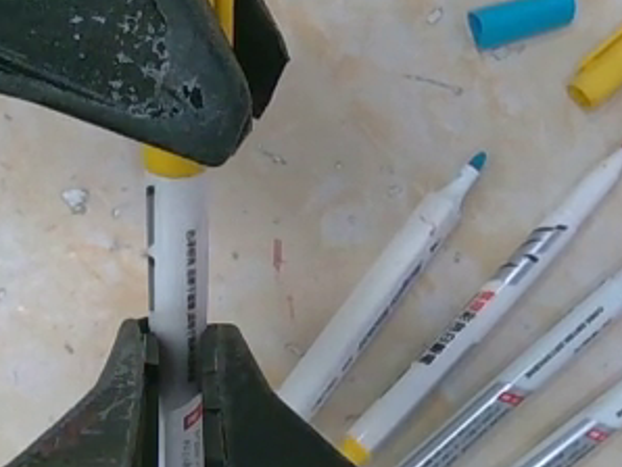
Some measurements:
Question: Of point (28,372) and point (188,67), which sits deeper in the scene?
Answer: point (28,372)

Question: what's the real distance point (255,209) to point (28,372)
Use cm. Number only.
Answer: 9.0

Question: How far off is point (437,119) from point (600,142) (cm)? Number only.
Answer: 5.1

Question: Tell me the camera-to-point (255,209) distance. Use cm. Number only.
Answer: 26.1

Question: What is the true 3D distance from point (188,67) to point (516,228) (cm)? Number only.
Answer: 17.9

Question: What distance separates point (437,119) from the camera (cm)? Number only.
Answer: 26.6

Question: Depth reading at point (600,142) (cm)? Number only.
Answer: 26.8

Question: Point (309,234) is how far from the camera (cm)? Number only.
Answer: 26.2

